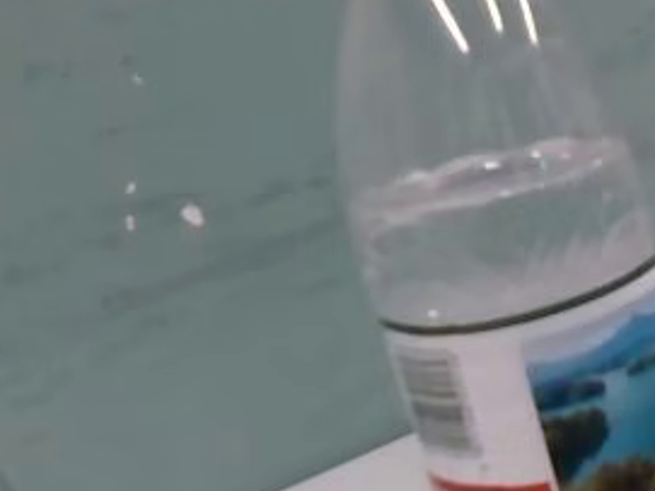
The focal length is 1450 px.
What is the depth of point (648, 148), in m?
0.68
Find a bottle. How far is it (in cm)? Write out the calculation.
Location: (499, 218)
Edges: (385, 332), (653, 252)
Size in the image = sqrt((653 - 385)**2 + (332 - 252)**2) = 280 px
True size ~ 5.9 cm
Distance from the camera = focal length * true size / size in the image = 1450 * 5.9 / 280 = 30.6 cm
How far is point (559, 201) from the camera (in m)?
0.29
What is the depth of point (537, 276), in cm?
29.2
